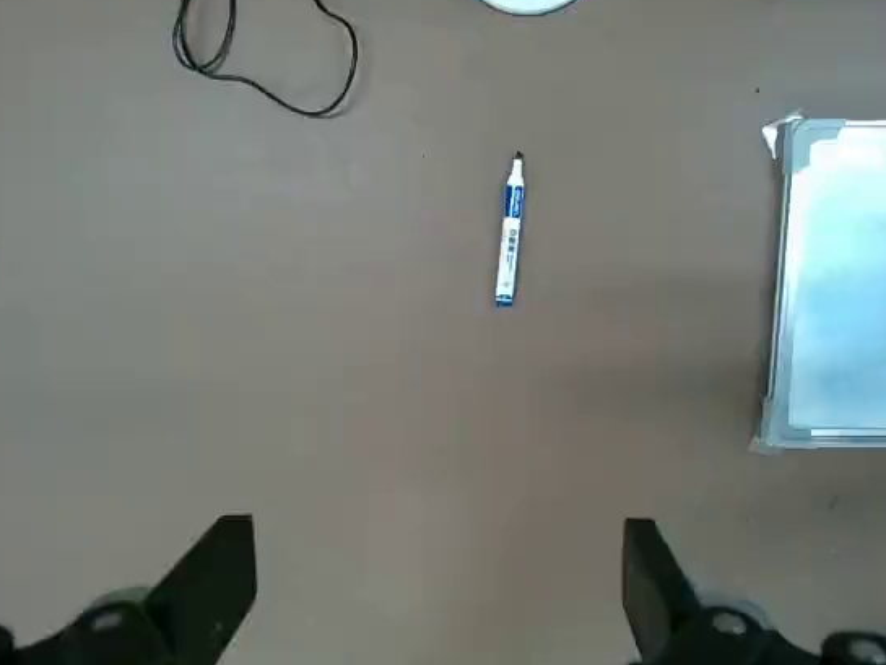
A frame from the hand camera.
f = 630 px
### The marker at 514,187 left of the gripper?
No.

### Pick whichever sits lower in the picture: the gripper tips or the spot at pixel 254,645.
The spot at pixel 254,645.

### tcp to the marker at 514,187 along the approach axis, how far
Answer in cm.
Approx. 42.2 centimetres.

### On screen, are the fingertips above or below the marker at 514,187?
Below.

